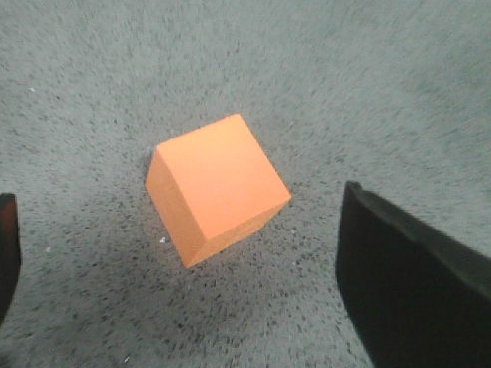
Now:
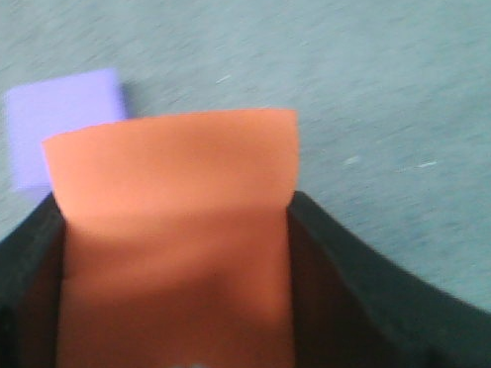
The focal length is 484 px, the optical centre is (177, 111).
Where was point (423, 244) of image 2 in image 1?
hidden
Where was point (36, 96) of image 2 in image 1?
out of view
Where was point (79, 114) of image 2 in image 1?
out of view
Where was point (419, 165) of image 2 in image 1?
hidden
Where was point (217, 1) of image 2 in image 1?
[24, 23]
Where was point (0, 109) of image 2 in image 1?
out of view
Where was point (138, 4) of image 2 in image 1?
out of view
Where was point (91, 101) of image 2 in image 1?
out of view
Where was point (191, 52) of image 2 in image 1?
out of view
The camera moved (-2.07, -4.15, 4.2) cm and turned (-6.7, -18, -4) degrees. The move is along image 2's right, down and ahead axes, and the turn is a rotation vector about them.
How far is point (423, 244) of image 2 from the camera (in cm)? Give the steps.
Match in image 1: hidden, so can't triangulate
Estimated depth ≈ 28.1 cm
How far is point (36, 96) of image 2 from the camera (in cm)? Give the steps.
Match in image 1: out of view, so can't triangulate
Estimated depth ≈ 27.3 cm
